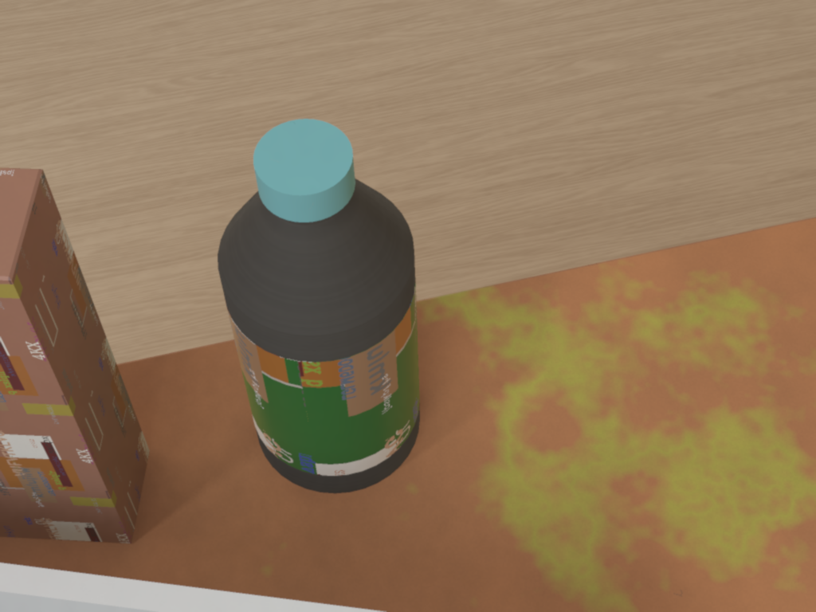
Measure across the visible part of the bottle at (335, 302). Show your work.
Actual span: about 6.3 cm
Edge pixels: (231, 326), (415, 285)
Span in the image = sqrt((415 - 231)^2 + (326 - 285)^2) = 189 px
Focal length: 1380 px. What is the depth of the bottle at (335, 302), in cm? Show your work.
Distance = focal length * actual span / span in the image = 1380 * 6.3 / 189 = 46.0 cm
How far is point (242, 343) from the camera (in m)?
0.463
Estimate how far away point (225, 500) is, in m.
0.528
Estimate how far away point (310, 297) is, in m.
0.430
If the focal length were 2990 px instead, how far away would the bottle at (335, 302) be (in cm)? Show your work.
Distance = focal length * actual span / span in the image = 2990 * 6.3 / 189 = 99.7 cm
